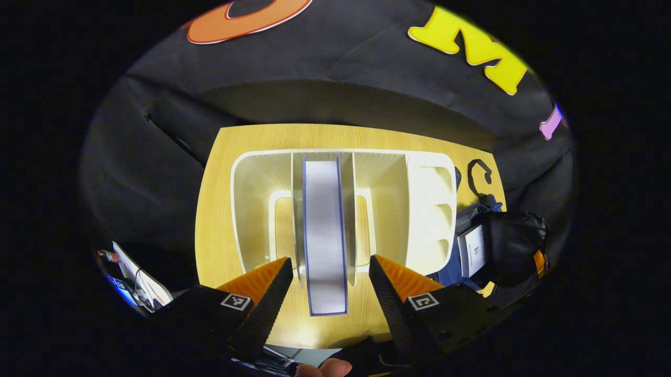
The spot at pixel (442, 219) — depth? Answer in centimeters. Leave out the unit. 23.5
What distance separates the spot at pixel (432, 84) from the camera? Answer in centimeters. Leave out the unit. 24.0
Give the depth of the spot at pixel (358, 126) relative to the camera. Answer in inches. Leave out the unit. 17.7
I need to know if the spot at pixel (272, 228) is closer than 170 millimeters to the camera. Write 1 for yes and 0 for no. 0
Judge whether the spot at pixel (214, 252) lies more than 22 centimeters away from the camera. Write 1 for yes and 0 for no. 1
